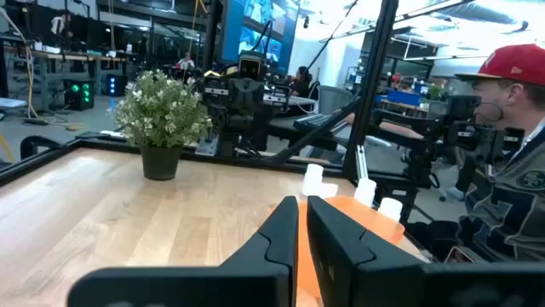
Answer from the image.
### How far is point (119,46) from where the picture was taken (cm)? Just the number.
395.4

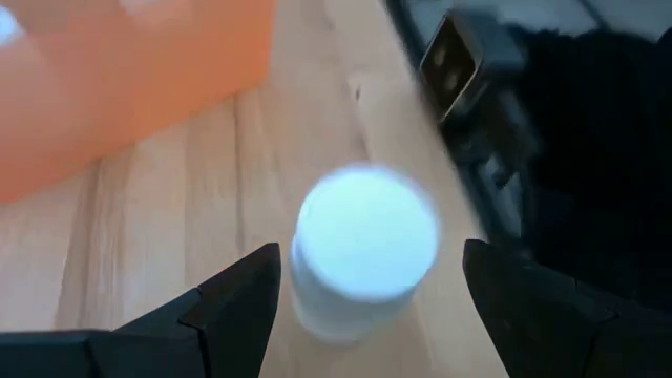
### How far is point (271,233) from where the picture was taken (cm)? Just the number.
15.1

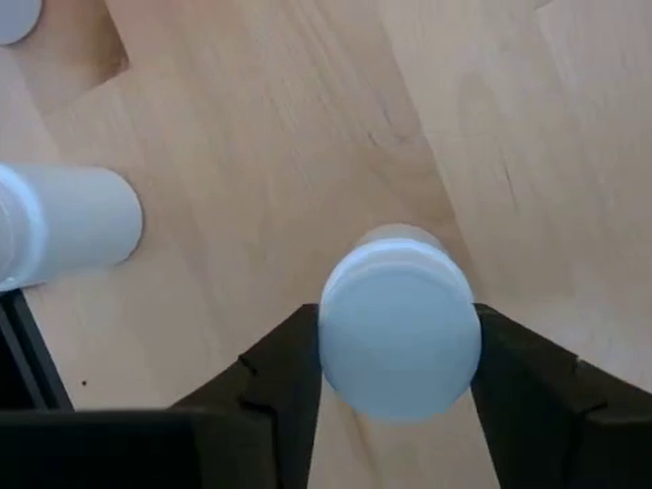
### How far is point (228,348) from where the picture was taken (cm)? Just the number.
18.6

